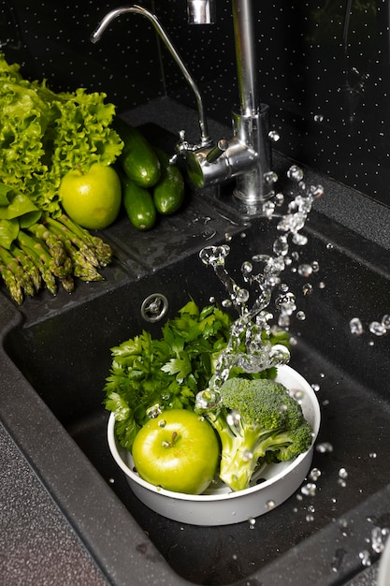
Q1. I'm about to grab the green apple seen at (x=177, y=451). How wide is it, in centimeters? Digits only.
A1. 8

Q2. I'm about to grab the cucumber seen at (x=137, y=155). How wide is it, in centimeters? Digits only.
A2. 4

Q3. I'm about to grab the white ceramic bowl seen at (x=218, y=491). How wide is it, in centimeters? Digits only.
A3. 16

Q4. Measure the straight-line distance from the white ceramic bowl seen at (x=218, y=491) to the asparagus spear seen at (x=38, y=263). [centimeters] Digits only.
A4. 34

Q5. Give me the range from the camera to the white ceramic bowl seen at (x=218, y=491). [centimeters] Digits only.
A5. 116

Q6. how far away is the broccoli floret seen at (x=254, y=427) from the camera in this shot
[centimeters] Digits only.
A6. 111

